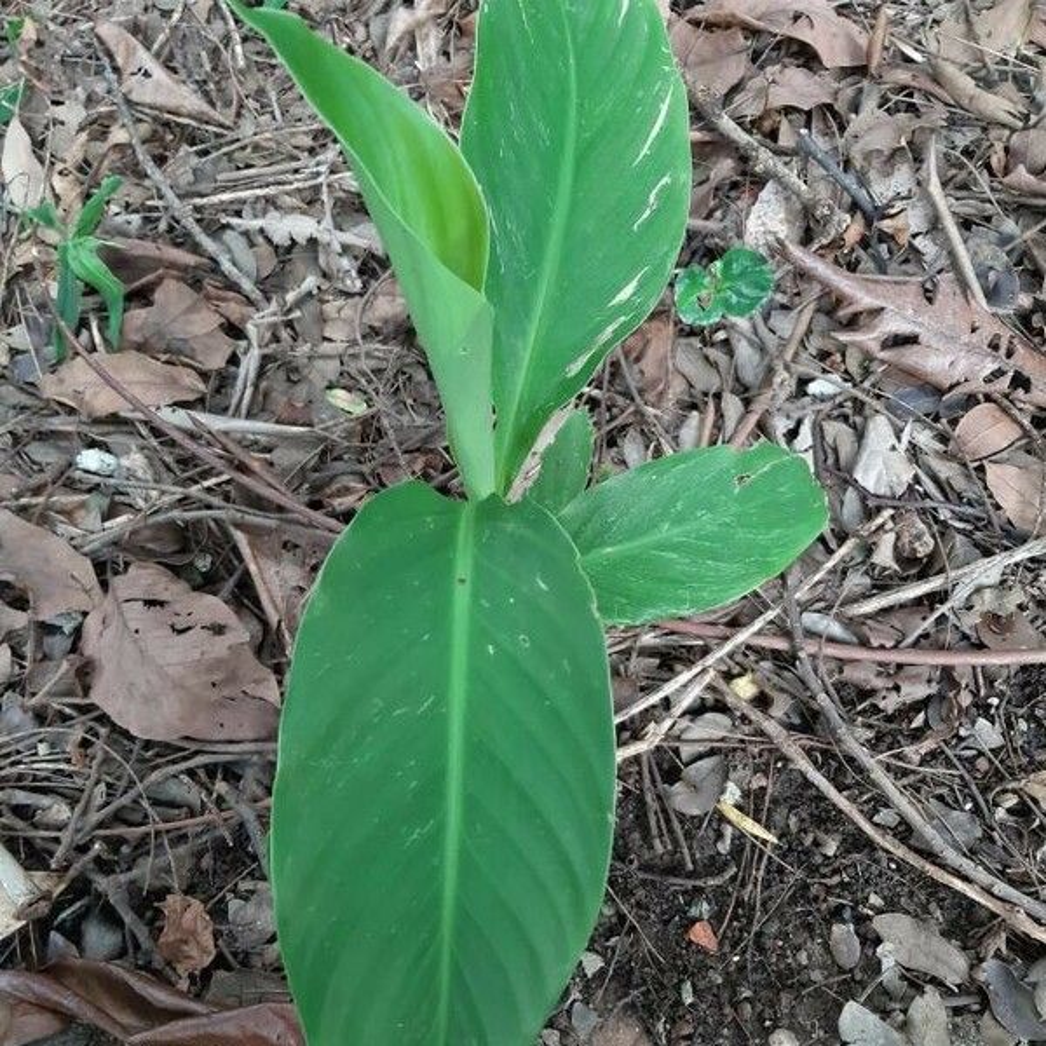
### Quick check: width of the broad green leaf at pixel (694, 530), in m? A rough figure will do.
about 0.07 metres

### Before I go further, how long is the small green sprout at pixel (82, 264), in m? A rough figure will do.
about 0.09 metres

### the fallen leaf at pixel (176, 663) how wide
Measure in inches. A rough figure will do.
about 3 inches

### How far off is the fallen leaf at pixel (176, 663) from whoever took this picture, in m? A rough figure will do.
about 0.77 metres

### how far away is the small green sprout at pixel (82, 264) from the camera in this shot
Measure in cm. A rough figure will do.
about 83 centimetres

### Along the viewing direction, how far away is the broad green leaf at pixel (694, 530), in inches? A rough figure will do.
about 28 inches

